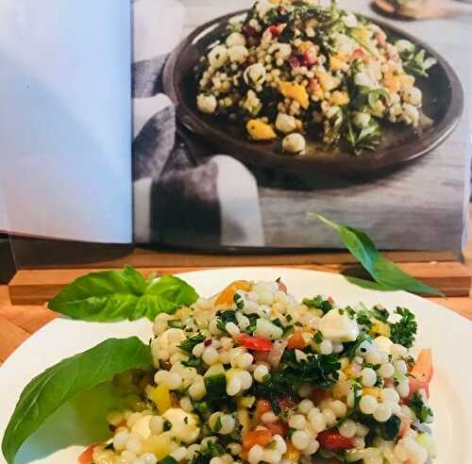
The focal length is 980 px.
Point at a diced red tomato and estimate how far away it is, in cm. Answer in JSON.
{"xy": [422, 372], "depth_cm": 41.7}
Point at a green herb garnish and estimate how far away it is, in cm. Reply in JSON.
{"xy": [377, 261], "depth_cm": 50.0}
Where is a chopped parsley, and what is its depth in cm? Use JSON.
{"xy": [298, 376], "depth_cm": 37.3}
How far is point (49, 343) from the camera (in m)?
0.430
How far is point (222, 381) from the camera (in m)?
0.375
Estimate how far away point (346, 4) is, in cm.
53.2
